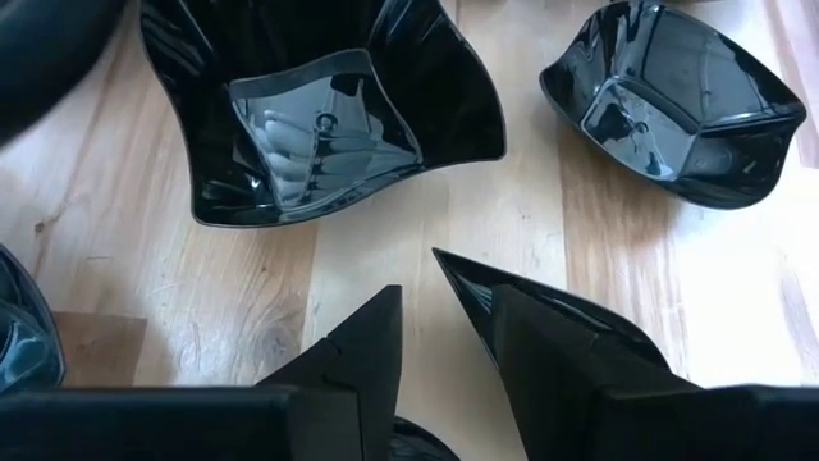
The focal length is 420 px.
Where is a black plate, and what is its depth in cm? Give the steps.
Location: (658, 87)
Edges: (577, 36), (779, 171)
Span in pixels = sqrt((779 - 577)^2 + (171 - 36)^2) = 243 px
Actual span ≈ 9.0 cm
Depth = focal length * actual span / span in pixels = 420 * 9.0 / 243 = 15.6 cm
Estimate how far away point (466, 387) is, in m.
0.13
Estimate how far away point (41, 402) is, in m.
0.04
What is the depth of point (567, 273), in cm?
14.9
